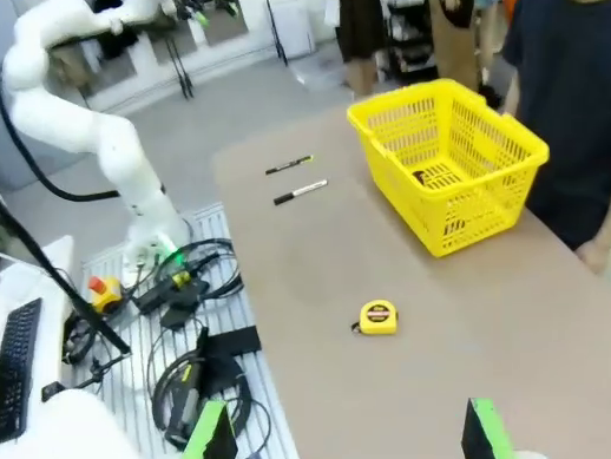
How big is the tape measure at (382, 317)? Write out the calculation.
Actual size: about 6.2 cm
Endpoints: (359, 317), (396, 317)
Size in the image = 396 - 359 = 37 px
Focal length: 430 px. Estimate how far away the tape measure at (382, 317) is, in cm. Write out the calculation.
Depth = focal length * actual size / size in the image = 430 * 6.2 / 37 = 72.1 cm
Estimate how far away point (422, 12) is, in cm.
282.8
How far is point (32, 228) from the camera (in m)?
2.816
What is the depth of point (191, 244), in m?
1.123
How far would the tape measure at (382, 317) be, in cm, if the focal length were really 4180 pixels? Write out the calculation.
Depth = focal length * actual size / size in the image = 4180 * 6.2 / 37 = 700.4 cm
